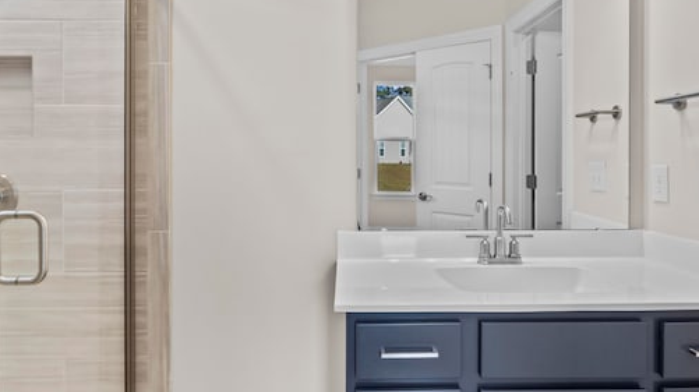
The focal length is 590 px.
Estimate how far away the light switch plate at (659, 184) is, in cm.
191.2
